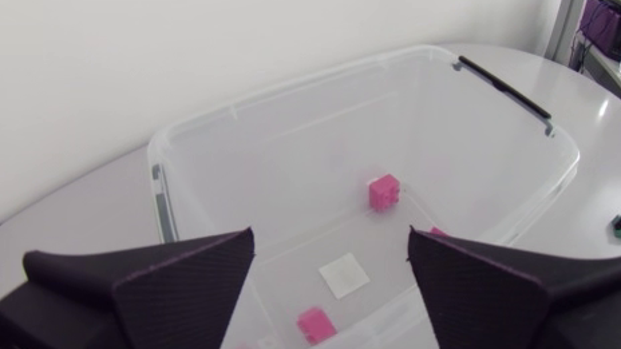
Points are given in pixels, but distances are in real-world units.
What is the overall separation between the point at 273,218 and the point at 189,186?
105 millimetres

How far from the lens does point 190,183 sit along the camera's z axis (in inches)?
8.96

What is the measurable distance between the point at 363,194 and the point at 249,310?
185 mm

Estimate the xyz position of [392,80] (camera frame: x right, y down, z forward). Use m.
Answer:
(0.078, -0.089, 0.271)

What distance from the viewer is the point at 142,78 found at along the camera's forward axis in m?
0.403

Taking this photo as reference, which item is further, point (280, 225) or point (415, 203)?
point (415, 203)

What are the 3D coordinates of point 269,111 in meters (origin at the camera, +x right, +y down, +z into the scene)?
(-0.032, -0.049, 0.232)

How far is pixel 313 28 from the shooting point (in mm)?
503

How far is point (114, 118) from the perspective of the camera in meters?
0.415

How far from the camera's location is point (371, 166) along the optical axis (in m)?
0.332

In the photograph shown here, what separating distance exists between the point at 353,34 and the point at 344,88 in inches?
14.39

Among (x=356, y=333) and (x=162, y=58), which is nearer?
(x=356, y=333)

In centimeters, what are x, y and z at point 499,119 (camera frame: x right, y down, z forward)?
(16.9, -4.8, 23.0)

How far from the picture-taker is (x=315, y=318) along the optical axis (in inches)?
10.33

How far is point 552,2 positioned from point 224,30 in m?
1.388

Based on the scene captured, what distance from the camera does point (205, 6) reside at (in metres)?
0.382

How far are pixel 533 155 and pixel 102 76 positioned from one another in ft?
1.788

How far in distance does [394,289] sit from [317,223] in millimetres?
113

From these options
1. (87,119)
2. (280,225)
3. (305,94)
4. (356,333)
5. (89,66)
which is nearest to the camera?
(356,333)

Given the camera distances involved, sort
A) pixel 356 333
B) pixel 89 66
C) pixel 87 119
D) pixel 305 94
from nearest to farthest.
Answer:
1. pixel 356 333
2. pixel 305 94
3. pixel 89 66
4. pixel 87 119

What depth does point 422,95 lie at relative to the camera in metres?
0.296

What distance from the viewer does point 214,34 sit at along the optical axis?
0.420 m

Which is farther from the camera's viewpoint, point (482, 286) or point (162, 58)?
point (162, 58)
